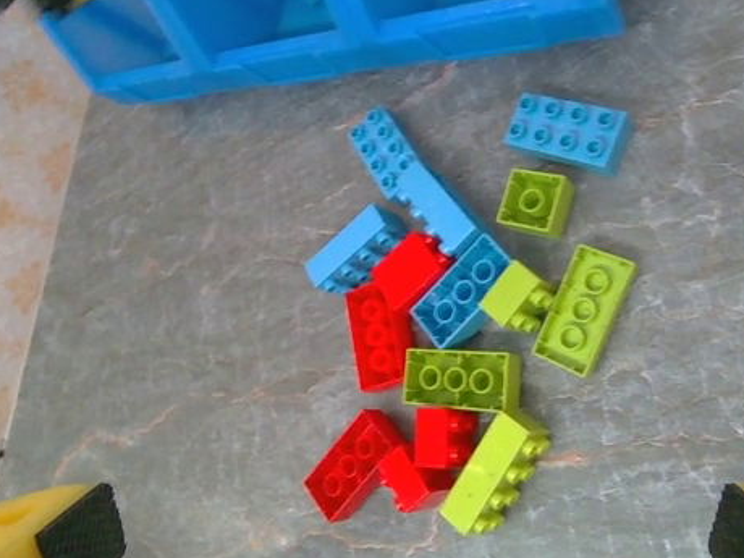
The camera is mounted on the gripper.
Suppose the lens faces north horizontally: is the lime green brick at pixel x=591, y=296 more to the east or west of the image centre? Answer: east
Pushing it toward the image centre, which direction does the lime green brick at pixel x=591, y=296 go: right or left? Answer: left
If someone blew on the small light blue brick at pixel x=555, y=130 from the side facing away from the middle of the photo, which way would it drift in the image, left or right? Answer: left
